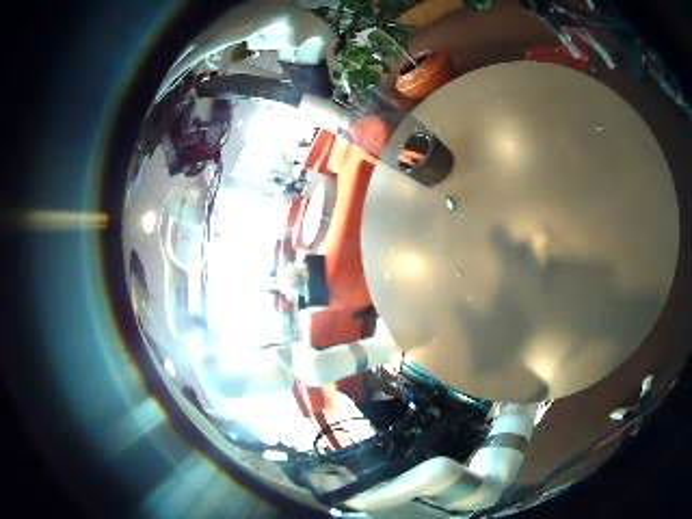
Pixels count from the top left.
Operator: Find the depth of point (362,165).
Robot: Looking through the camera, point (362,165) is about 39.0 inches away.
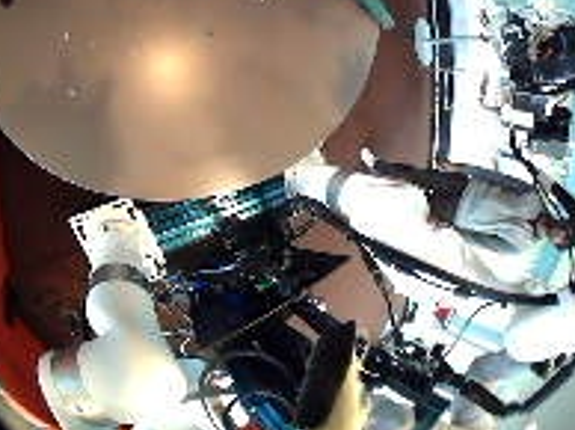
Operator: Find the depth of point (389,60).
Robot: Looking through the camera, point (389,60) is about 62.6 inches away.
